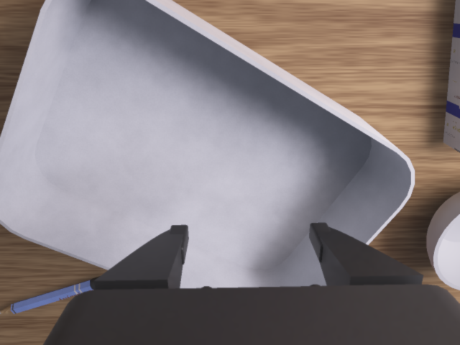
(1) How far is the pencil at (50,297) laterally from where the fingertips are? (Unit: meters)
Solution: 0.160 m left
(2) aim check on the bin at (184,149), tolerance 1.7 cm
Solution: nope
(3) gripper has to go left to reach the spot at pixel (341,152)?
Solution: nope
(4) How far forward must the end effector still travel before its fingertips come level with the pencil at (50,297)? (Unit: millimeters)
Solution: about 95 mm
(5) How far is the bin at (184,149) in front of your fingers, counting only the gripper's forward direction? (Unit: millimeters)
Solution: about 91 mm
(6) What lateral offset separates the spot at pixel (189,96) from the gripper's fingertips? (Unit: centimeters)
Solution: 3.5 cm left
